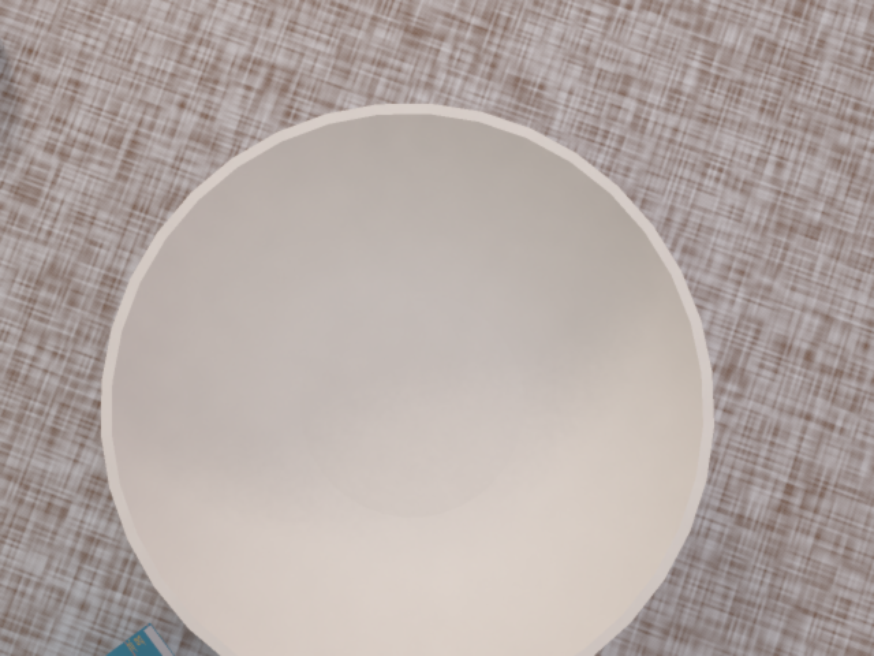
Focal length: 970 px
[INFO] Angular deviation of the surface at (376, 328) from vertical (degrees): 90
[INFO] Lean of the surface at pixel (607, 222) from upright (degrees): 26
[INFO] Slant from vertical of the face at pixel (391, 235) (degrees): 54
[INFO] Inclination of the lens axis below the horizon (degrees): 85
